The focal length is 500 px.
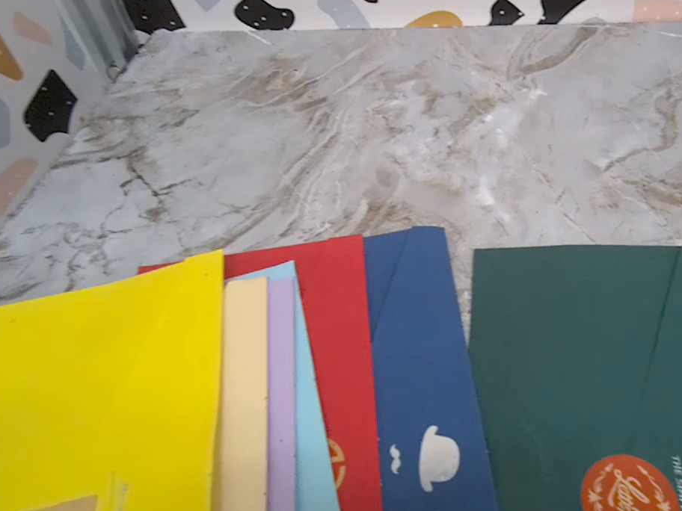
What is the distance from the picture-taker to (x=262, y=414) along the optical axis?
18.8cm

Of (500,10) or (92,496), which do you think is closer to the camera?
(92,496)

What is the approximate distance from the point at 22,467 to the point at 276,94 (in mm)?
262

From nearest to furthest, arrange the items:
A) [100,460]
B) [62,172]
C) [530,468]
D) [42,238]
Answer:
1. [530,468]
2. [100,460]
3. [42,238]
4. [62,172]

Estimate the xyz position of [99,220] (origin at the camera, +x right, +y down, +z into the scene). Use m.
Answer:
(-0.130, -0.017, 0.311)

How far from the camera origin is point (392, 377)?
0.194 m

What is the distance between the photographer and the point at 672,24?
0.360m

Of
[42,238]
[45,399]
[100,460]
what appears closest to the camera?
[100,460]

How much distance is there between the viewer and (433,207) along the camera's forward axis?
0.265m

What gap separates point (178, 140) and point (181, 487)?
0.236 metres

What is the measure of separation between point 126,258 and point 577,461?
23.4 centimetres

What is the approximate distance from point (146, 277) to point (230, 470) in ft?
0.352

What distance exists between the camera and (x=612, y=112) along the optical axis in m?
0.295

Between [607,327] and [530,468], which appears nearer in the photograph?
[530,468]

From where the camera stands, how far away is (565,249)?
223 mm

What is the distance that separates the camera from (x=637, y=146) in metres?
0.270

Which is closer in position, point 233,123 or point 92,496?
point 92,496

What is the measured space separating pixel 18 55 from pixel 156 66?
8.8 centimetres

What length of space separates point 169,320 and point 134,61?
0.977ft

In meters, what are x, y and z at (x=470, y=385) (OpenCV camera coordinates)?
(0.051, 0.048, 0.185)

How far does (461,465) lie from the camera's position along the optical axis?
16.6 cm

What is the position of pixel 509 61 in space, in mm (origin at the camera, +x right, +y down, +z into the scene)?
(123, -129, 357)

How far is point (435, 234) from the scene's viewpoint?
24.6 centimetres
